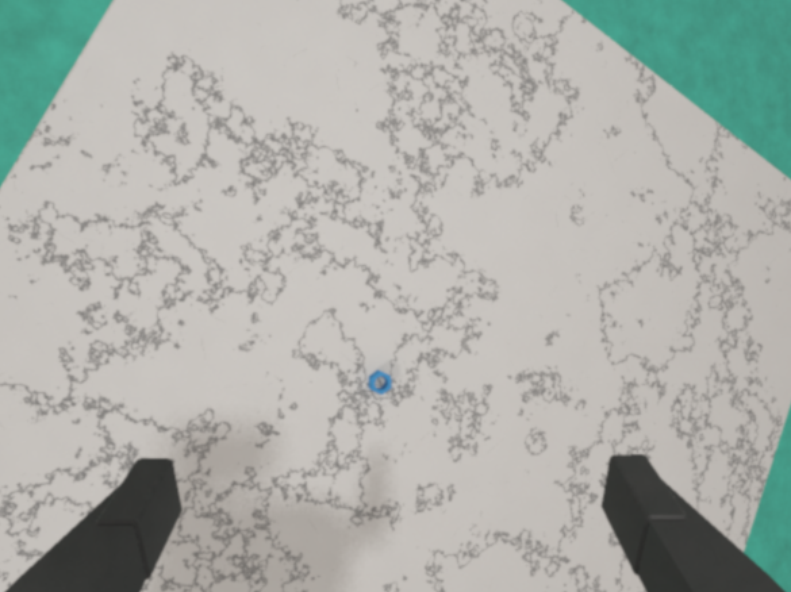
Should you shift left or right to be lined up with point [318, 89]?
Left for point [318, 89].
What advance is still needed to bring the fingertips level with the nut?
Approx. 25.5cm.
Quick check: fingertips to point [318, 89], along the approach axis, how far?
It's 32.8cm.
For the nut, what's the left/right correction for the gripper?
Roughly 0.4cm left for the nut.
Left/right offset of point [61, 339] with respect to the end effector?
Should be 21.4cm left.
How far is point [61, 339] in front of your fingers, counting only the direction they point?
Roughly 21.1cm.
